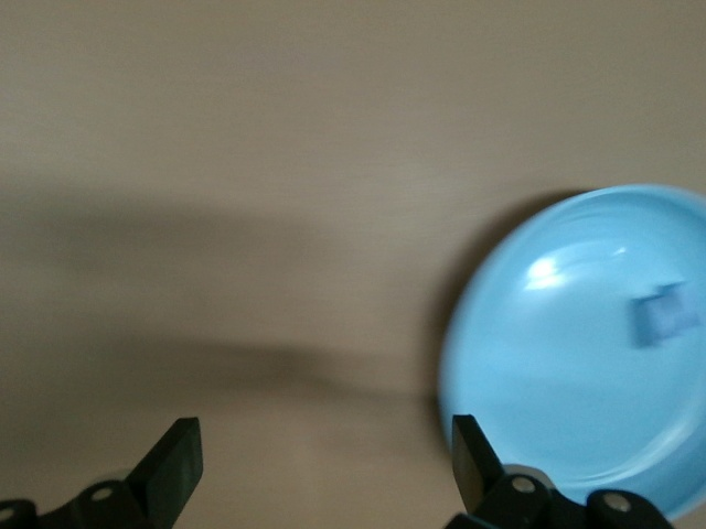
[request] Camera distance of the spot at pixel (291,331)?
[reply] From the viewpoint of this photo, the spot at pixel (291,331) is 0.223 metres away.
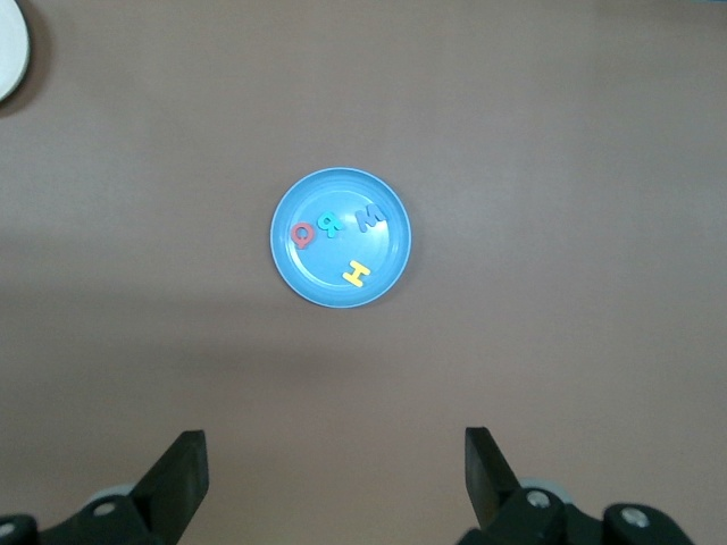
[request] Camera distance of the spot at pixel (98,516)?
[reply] From the viewpoint of this photo, the spot at pixel (98,516) is 0.100 metres away.
